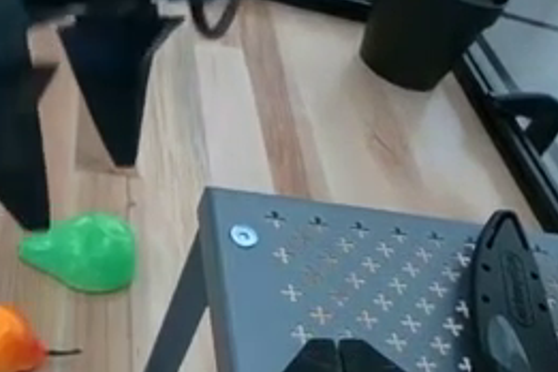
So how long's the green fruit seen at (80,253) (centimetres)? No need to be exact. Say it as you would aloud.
six centimetres

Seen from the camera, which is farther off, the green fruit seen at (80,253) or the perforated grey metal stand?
the green fruit

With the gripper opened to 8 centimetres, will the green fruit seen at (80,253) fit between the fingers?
yes

